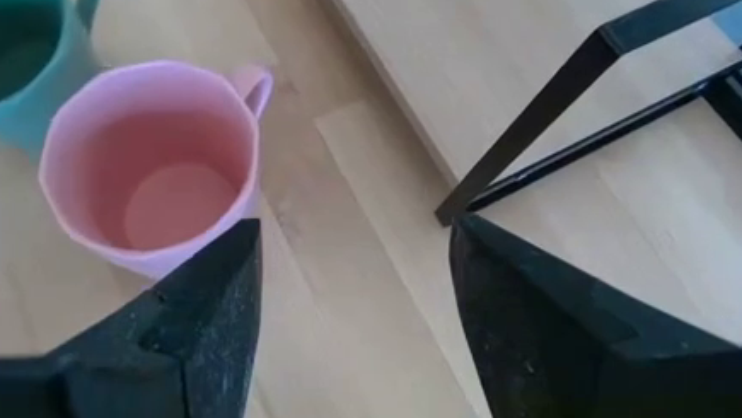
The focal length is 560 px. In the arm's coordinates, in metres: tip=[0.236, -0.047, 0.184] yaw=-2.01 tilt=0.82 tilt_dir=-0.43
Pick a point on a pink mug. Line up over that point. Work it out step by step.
Pink mug: at (152, 181)
Going straight down, the gripper lands at: (326, 365)
Gap right in the image ≈ -0.099 m
Gap up in the image ≈ 0.098 m
Image right, in the arm's axes = (cos(yaw), sin(yaw)) = (cos(-2.01), sin(-2.01)) = (-0.425, -0.905)
Image up, in the arm's axes = (-sin(yaw), cos(yaw)) = (0.905, -0.425)
Move = gap right × image right + gap up × image up = -0.099 × (-0.425, -0.905) + 0.098 × (0.905, -0.425) = (0.131, 0.048) m
New position = tip + move = (0.236, -0.047) + (0.131, 0.048) = (0.367, 0.001) m
Length of the move = √(0.131² + 0.048²) = 0.140 m
Lined up to begin with (within 0.02 m)? 0.140 ≥ 0.02, so no
